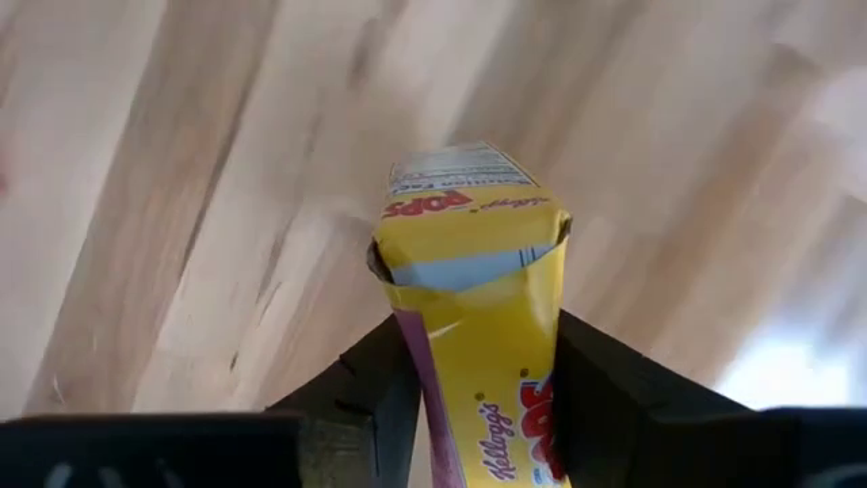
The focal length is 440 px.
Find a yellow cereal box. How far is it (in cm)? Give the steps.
Pixel: (474, 312)
Opposite edges: (394, 315), (558, 316)
Apparent size = sqrt((558 - 394)^2 + (316 - 315)^2) = 164 px
Physical size: about 2.8 cm
Depth = focal length * physical size / apparent size = 440 * 2.8 / 164 = 7.5 cm
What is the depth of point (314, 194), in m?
0.212
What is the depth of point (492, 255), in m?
0.070
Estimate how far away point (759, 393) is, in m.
0.284
